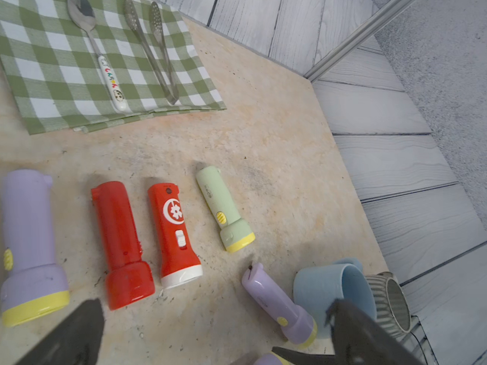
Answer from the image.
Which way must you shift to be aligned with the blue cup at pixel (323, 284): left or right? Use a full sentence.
In this image, the blue cup at pixel (323, 284) sits on the gripper's right.
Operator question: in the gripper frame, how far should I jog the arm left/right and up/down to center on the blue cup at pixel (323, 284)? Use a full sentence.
In the gripper's frame, pointing the fingers straight at the blue cup at pixel (323, 284) calls for a shift of 171 mm to the right and 237 mm down.
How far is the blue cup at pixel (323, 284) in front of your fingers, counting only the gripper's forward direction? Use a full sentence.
Counting only the direction the gripper points, the blue cup at pixel (323, 284) is ahead of the jaw tips by 203 mm.
